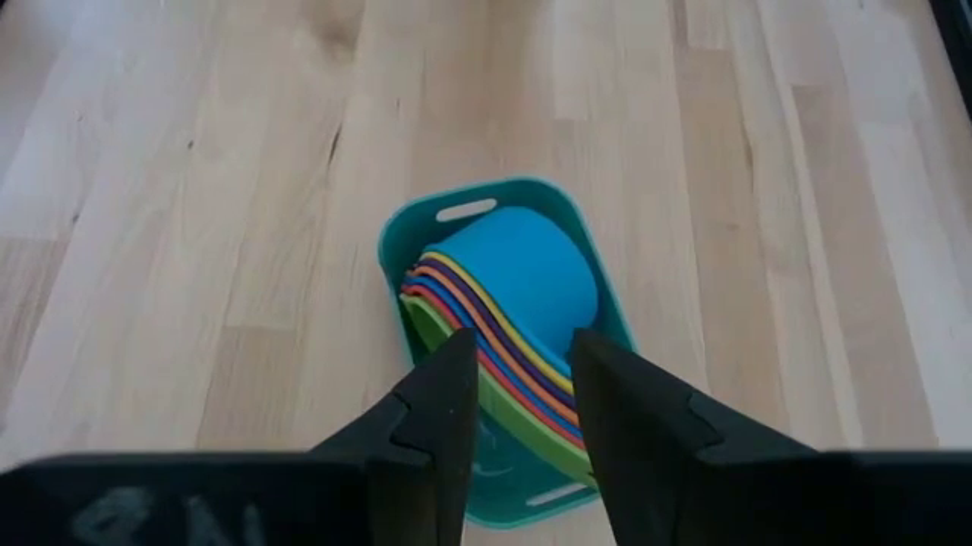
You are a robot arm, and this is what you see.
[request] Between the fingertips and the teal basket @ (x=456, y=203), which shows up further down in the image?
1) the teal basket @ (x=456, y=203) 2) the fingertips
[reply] 2
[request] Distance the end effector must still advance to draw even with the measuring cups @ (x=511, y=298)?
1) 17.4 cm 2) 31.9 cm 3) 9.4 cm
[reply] 3
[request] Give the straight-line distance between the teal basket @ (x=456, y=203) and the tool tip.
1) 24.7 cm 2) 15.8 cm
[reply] 2
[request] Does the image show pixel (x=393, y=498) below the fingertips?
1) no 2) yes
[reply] 2
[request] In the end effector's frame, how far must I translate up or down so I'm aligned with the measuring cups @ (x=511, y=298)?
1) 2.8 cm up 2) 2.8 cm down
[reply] 2
